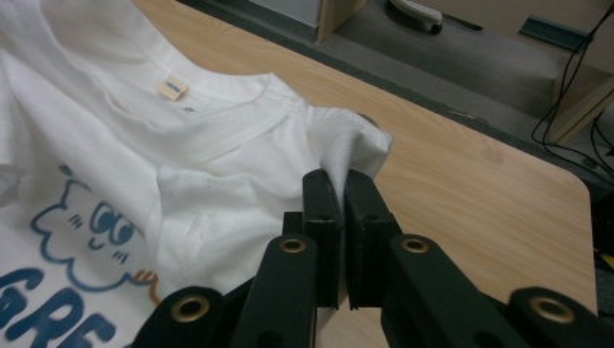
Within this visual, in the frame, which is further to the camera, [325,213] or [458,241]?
[458,241]

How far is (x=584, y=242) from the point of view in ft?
0.96

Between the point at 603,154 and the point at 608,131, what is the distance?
17.3cm

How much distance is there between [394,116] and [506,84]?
4.931 feet

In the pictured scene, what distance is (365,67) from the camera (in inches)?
58.62

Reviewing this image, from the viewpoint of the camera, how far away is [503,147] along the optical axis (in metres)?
0.36

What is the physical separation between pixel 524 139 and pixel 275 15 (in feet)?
4.24

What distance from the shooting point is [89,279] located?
0.21 m

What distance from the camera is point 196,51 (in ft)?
1.33

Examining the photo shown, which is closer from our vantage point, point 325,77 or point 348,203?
point 348,203

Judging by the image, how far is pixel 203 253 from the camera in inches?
4.84

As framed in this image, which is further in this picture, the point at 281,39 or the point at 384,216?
the point at 281,39

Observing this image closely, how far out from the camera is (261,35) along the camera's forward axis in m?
1.55

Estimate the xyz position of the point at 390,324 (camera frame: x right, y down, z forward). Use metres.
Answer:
(0.019, 0.035, 0.072)

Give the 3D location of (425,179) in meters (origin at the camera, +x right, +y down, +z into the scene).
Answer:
(0.120, 0.006, 0.318)

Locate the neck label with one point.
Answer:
(173, 87)

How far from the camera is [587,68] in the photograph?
1.23m

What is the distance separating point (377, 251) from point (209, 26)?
1.511ft
